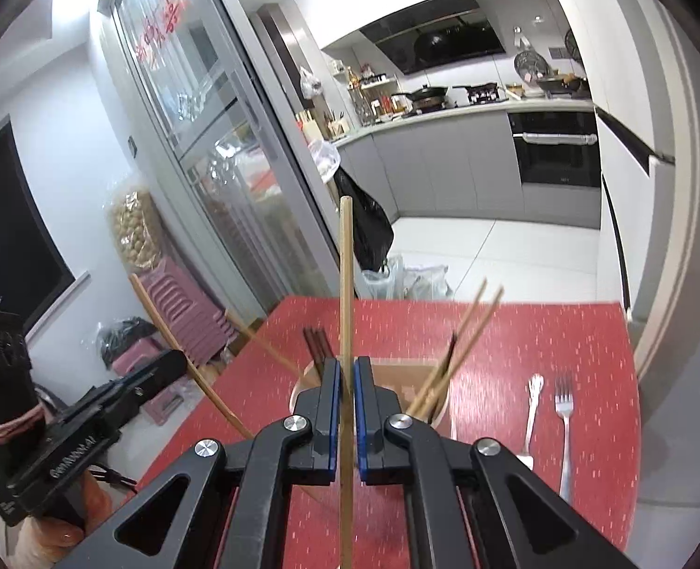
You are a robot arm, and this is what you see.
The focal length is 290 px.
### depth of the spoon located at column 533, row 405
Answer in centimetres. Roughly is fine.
That's 28 centimetres.

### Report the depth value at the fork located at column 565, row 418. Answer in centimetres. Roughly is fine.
Roughly 24 centimetres.

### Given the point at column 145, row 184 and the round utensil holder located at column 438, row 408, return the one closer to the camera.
Looks like the round utensil holder located at column 438, row 408.

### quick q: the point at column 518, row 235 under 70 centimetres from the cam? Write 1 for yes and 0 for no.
0

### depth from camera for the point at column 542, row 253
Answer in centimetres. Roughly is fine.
Around 131 centimetres.

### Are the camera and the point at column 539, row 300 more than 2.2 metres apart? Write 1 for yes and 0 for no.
0

